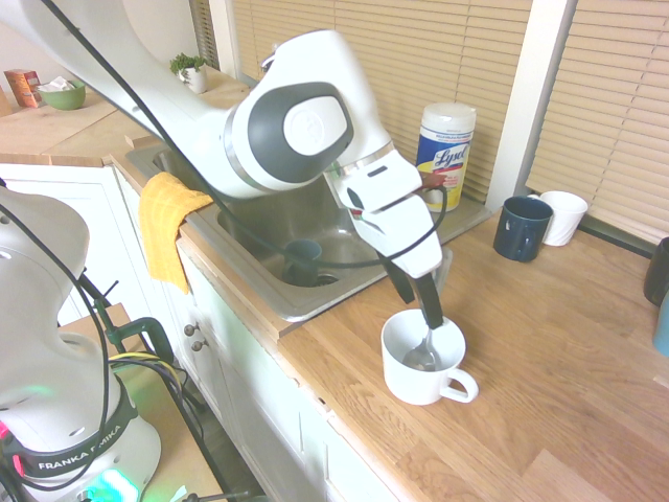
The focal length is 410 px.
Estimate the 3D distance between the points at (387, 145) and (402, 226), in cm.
9.8
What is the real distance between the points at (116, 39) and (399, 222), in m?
0.290
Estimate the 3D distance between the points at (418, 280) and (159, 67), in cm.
33.6
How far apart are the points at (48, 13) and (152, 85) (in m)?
0.113
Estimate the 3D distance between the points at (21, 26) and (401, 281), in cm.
45.7
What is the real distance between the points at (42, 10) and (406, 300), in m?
0.471
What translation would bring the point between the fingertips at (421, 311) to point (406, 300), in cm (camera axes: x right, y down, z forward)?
-1.4, -0.9, 3.7
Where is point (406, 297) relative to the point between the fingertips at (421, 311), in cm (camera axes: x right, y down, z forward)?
-1.4, -1.3, 3.6
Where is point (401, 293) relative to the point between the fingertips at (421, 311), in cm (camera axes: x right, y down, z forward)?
-2.0, -1.9, 3.3
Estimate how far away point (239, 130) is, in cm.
36.2
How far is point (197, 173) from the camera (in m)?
0.432
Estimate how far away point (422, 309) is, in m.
0.470
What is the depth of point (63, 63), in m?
0.327
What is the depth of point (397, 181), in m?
0.393
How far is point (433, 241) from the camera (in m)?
0.400
